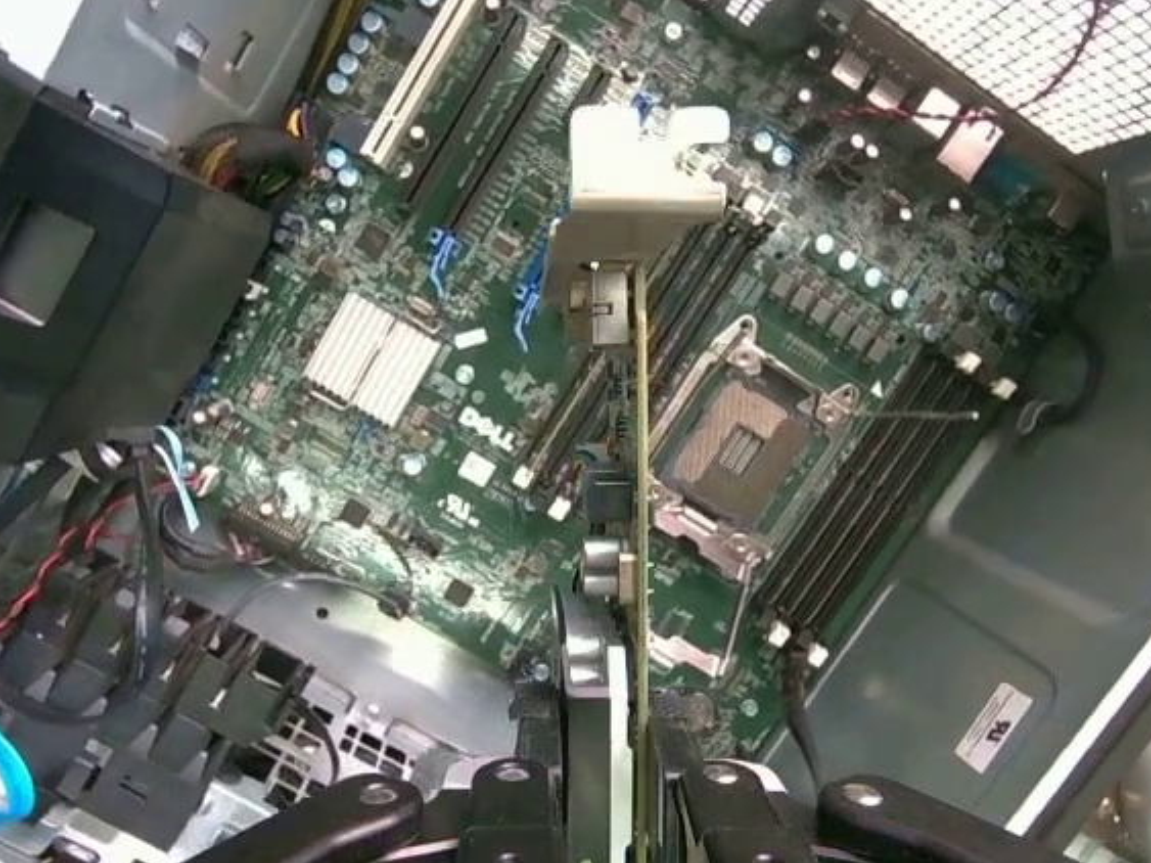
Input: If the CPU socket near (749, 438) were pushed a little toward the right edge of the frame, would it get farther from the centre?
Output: yes
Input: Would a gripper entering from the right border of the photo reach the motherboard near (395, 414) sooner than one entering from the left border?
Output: no
